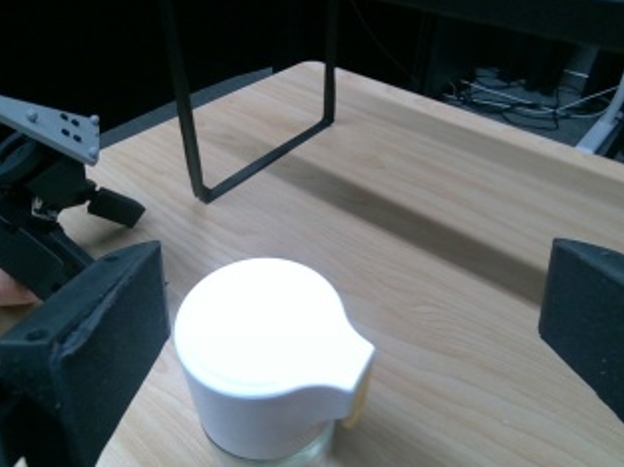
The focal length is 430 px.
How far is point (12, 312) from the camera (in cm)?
29.8
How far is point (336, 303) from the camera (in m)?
0.151
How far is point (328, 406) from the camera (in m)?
0.134
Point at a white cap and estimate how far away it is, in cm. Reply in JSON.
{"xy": [267, 350], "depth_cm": 13.4}
